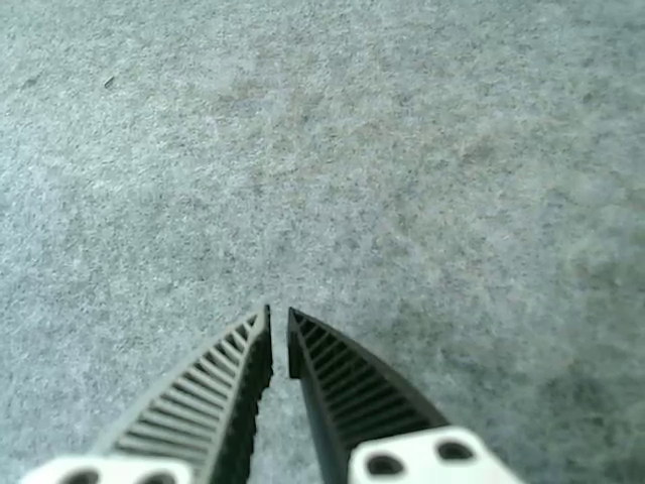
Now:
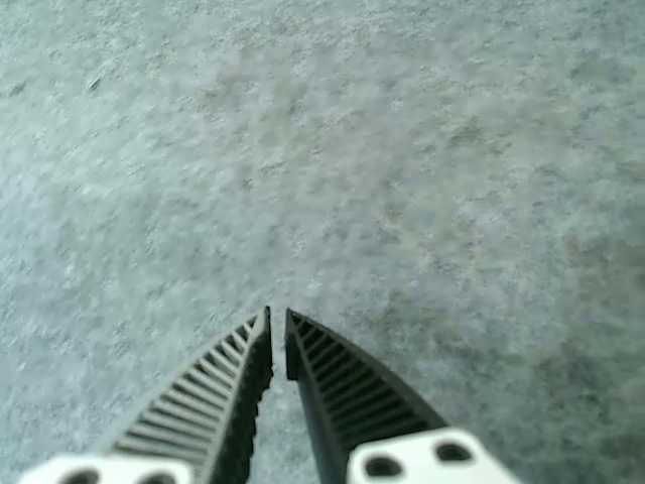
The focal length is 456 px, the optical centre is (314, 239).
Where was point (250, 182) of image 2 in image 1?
[262, 187]
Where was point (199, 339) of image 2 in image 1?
[204, 338]
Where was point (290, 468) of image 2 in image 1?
[293, 472]
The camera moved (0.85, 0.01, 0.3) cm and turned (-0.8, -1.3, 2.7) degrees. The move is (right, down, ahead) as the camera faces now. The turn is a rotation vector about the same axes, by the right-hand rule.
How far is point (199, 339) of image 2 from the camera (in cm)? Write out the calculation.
Match in image 1: (204, 338)
Lens distortion: small
With the camera's turn undone = (204, 338) rotated by (0.8, 1.3, -2.7) degrees = (220, 336)
Disparity in x = 220 - 199 = 21 px
Pixels from centre = 220 - 314 = -94 px
Depth = (focal length * move right - pixels from centre * move ahead) / disparity = (456 * 0.85 - (-94) * 0.3) / 21 = (387.6 - (-28.2)) / 21 = 415.8 / 21 = 19.8 cm
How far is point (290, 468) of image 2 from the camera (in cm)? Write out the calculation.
Match in image 1: (293, 472)
Lens distortion: small
With the camera's turn undone = (293, 472) rotated by (0.8, 1.3, -2.7) degrees = (314, 464)
Disparity in x = 314 - 290 = 24 px
Pixels from centre = 314 - 314 = 0 px
Depth = (focal length * move right - pixels from centre * move ahead) / disparity = (456 * 0.85 - 0 * 0.3) / 24 = (387.6 - 0) / 24 = 387.6 / 24 = 16.2 cm
